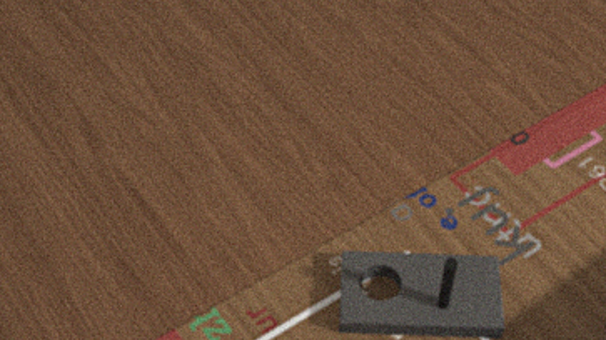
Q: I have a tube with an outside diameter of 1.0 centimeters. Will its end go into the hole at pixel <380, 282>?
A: Yep
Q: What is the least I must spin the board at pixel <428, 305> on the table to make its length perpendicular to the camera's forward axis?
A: 3 deg
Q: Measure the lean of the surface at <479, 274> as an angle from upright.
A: 90 deg
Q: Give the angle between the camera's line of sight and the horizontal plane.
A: 50 deg
